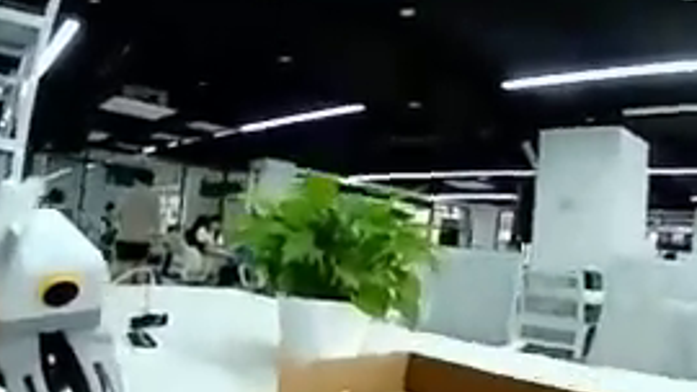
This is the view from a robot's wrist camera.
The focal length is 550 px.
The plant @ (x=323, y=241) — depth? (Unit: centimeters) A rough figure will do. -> 87cm
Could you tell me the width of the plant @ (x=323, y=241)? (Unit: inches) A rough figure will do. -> 7in
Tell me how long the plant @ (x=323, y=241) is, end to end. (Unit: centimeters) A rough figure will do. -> 33cm
